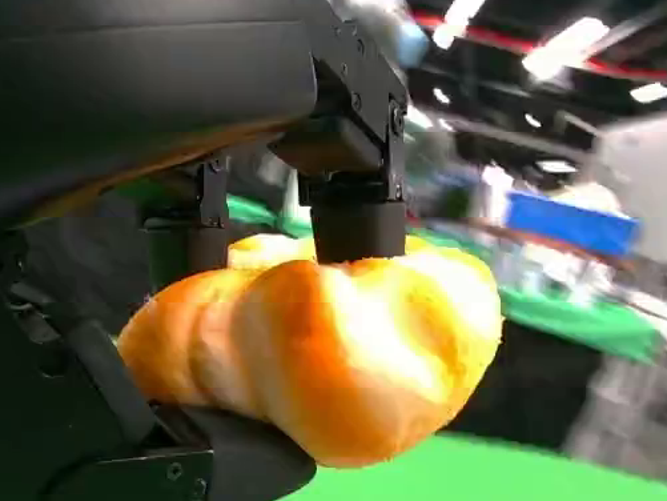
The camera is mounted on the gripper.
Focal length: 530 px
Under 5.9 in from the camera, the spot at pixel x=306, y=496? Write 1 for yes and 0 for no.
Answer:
0
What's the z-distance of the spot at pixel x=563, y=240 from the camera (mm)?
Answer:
961 mm
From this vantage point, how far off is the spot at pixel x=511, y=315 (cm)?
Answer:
83.1 cm
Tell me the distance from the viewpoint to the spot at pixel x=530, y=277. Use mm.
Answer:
910 mm
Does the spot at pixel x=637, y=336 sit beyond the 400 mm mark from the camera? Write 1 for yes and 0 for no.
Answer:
1
